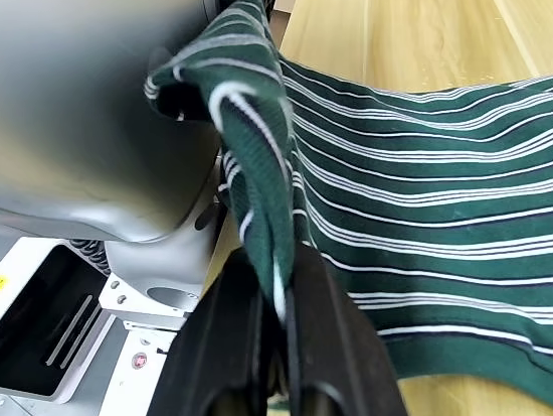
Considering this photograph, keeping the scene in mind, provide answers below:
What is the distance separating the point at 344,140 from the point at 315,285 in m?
0.171

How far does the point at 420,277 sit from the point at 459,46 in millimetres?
262

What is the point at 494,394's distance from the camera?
0.134 meters

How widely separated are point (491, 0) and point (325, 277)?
44.8cm

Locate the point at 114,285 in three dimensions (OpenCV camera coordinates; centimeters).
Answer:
(-17.3, 8.3, 32.4)

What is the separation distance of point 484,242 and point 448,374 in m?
0.076

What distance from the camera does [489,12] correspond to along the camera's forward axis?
0.336 metres

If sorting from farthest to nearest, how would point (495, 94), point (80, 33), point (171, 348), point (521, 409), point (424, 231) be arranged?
1. point (495, 94)
2. point (424, 231)
3. point (521, 409)
4. point (80, 33)
5. point (171, 348)

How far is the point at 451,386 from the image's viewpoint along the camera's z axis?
138 millimetres

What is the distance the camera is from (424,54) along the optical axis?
304mm

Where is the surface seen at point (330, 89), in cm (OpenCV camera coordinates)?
(4.2, -9.1, 23.9)

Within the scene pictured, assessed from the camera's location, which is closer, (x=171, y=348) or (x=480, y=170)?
(x=171, y=348)

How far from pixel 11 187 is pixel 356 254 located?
0.147 meters

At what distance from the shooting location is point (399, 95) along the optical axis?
0.249 meters

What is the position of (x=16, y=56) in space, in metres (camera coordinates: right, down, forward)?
(-0.075, -0.043, 0.089)

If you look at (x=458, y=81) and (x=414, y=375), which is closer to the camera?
(x=414, y=375)

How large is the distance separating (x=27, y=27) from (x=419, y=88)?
27.4cm

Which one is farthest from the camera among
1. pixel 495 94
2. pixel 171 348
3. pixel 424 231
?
pixel 495 94

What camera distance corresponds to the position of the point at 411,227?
0.595 ft

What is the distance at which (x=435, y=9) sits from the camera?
35.4 cm

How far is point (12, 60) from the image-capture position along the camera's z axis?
8.8cm

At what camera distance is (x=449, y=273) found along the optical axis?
0.164 meters

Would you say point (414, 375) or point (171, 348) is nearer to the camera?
point (171, 348)
